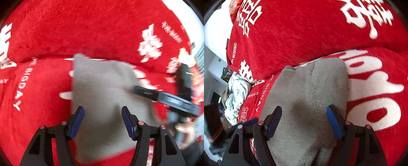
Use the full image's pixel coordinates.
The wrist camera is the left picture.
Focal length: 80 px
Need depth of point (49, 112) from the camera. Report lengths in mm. 155 millimeters
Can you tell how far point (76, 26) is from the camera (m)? 0.193 meters
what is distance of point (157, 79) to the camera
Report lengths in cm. 42.7 centimeters
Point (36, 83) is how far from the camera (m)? 0.193 meters
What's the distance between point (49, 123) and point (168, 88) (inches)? 24.8 inches
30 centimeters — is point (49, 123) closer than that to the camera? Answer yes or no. Yes
